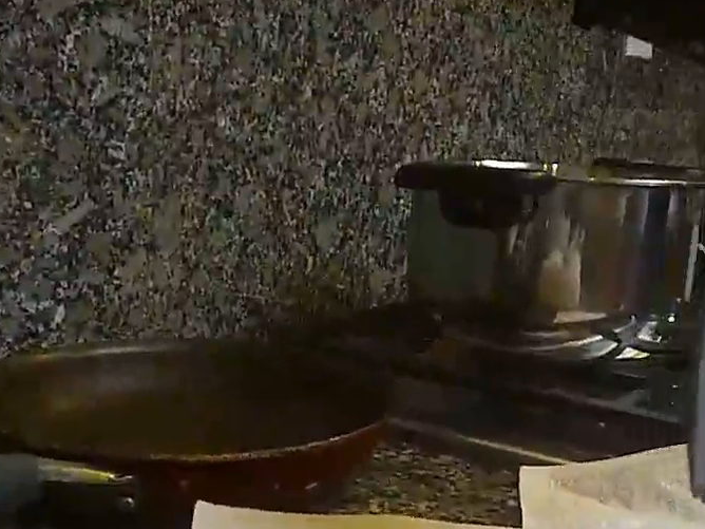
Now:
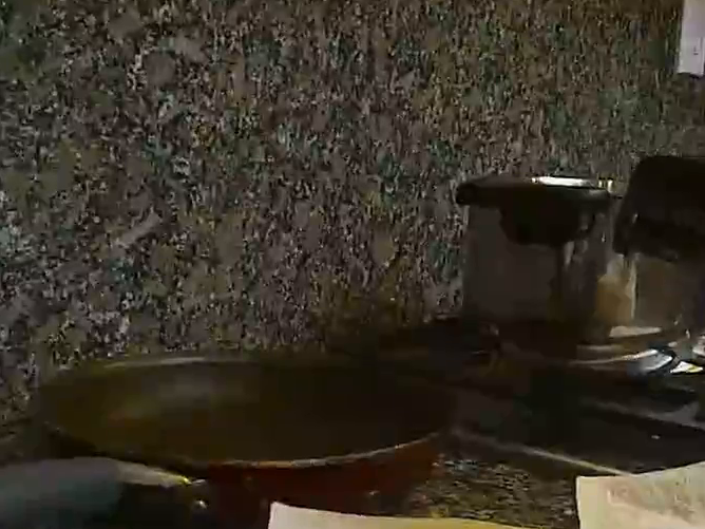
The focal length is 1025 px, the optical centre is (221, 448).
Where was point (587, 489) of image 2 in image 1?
[530, 479]
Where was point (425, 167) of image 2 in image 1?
[369, 151]
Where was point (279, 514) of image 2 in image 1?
[203, 513]
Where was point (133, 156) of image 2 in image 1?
[65, 140]
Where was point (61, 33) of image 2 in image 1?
out of view
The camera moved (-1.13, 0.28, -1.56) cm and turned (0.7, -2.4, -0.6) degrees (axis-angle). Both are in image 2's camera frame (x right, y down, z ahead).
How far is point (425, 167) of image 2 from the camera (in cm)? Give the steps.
Match in image 1: (369, 151)
Lens distortion: small
With the camera's turn undone = (369, 151) rotated by (-0.7, 2.4, 0.6) degrees = (416, 164)
Disparity in x = 416 - 425 = -9 px, too small to triangulate
Estimated depth ≈ 81.6 cm
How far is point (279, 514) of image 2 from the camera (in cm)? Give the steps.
Match in image 1: (203, 513)
Lens distortion: small
With the camera's turn undone = (203, 513) rotated by (-0.7, 2.4, 0.6) degrees = (245, 526)
Disparity in x = 245 - 279 = -34 px
Pixels from centre = 245 - 221 = 24 px
Depth = (focal length × move right - pixels from centre × move ahead) / disparity = (1025 × (-1.13) - 24 × (-1.56)) / (-34) = (-1158.25 - (-37.44)) / (-34) = -1120.81 / (-34) = 33.0 cm
